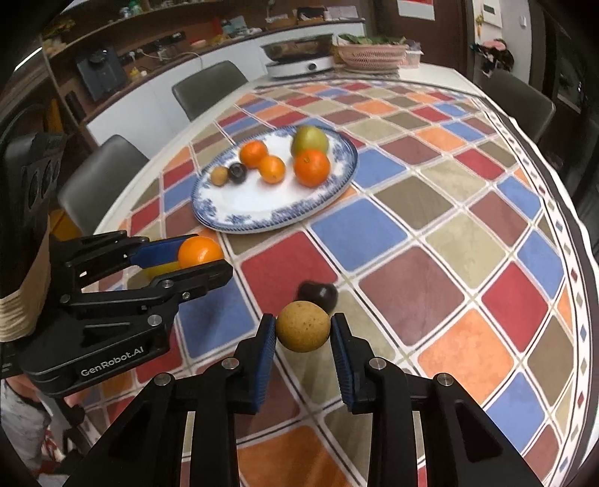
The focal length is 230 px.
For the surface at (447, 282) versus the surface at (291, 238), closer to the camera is the surface at (447, 282).
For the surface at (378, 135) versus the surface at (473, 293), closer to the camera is the surface at (473, 293).
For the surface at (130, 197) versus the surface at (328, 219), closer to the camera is the surface at (328, 219).
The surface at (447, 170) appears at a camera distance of 23.1 centimetres.
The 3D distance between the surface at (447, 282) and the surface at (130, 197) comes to 53.3 centimetres.
